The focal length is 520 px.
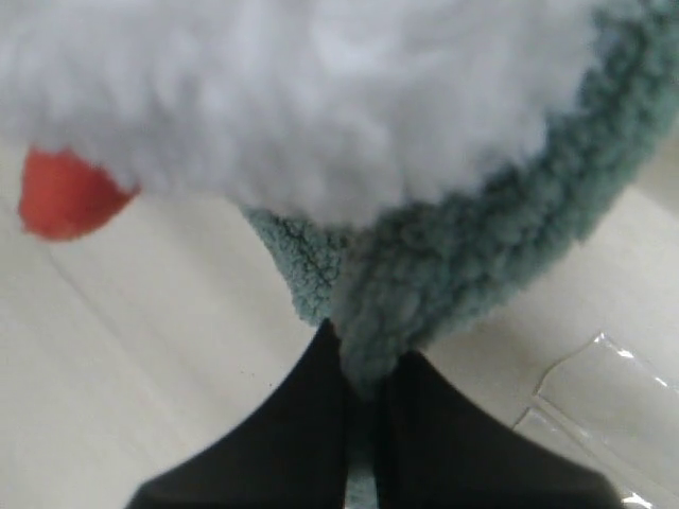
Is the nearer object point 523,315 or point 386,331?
point 386,331

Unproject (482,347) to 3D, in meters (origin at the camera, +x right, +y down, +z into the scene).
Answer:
(0.047, 0.037, 0.172)

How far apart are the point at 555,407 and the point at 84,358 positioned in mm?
186

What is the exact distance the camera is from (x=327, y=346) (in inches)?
3.94

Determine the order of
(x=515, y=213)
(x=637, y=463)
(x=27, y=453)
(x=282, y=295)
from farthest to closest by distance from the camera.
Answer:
(x=27, y=453) → (x=282, y=295) → (x=637, y=463) → (x=515, y=213)

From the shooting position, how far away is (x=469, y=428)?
2.75 inches

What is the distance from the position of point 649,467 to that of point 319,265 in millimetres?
115

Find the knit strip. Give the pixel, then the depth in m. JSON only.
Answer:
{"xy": [498, 255], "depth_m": 0.095}

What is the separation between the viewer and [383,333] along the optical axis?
0.097 m

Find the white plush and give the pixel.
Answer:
(318,95)

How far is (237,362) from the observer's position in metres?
0.201

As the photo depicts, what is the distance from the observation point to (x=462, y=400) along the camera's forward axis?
0.079m

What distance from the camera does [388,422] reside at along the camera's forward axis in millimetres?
77

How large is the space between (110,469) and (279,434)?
184 mm

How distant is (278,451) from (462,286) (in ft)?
0.153

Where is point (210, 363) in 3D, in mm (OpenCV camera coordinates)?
(-50, 51, 205)

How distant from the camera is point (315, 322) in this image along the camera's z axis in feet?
0.584

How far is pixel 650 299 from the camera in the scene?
158 millimetres

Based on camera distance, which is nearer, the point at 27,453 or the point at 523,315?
the point at 523,315
